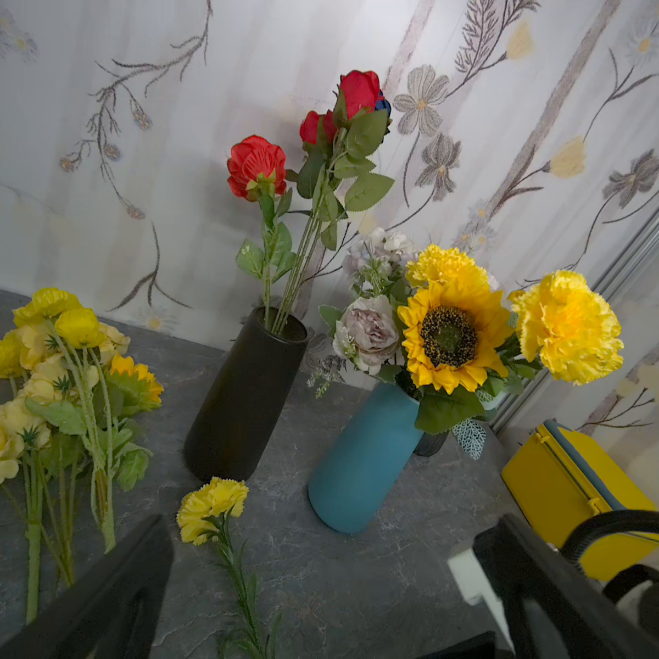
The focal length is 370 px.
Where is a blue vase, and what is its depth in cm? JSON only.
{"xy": [353, 479], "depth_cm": 45.0}
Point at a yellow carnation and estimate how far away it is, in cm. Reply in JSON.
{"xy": [569, 328], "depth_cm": 22.9}
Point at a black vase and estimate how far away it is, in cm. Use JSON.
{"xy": [236, 419], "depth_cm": 40.8}
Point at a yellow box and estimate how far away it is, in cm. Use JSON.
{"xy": [562, 476], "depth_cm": 66.5}
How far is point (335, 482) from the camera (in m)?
0.461
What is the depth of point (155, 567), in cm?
8.9
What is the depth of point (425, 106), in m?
0.596
